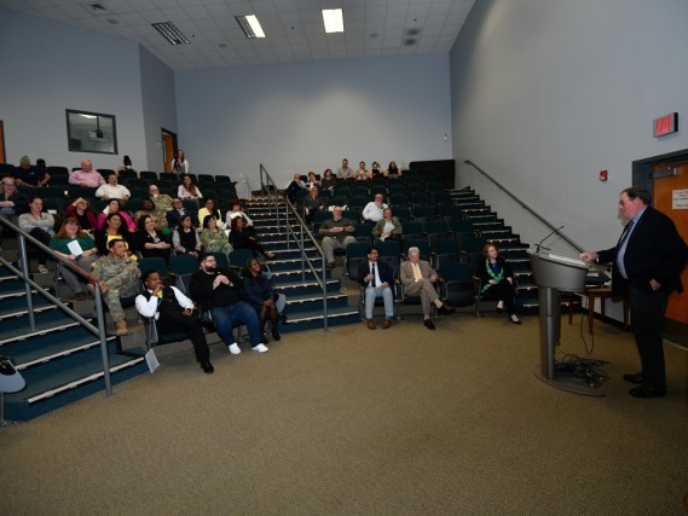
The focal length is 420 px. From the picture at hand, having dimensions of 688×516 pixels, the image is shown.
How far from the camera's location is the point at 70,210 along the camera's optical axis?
265 inches

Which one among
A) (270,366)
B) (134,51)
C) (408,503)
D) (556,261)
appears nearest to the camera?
(408,503)

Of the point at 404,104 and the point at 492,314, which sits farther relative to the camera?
the point at 404,104

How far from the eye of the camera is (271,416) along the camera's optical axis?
3.55 m

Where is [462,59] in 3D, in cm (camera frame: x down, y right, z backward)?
(-606, 363, -1297)

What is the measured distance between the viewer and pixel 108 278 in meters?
5.43

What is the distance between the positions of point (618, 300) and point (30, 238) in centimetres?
701

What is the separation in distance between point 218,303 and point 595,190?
5.70 meters

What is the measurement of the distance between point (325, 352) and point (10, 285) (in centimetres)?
411

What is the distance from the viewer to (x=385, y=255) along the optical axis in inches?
293

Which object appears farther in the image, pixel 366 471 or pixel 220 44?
pixel 220 44

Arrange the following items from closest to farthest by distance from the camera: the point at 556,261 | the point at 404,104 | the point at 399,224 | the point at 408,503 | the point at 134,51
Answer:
the point at 408,503, the point at 556,261, the point at 399,224, the point at 134,51, the point at 404,104

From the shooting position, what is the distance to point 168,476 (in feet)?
8.96

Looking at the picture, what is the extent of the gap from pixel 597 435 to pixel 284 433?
2.26 metres

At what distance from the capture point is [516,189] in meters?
9.31

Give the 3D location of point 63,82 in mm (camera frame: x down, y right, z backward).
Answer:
(-4540, -7261, -11063)

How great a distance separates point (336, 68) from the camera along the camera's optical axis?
48.1 feet

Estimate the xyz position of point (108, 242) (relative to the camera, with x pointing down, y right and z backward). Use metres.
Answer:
(-0.22, -3.34, -6.05)

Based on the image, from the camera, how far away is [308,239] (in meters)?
9.01

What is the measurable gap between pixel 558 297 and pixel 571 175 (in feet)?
13.6

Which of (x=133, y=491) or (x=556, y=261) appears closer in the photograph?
(x=133, y=491)

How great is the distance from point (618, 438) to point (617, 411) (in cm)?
46

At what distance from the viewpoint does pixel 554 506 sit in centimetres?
228
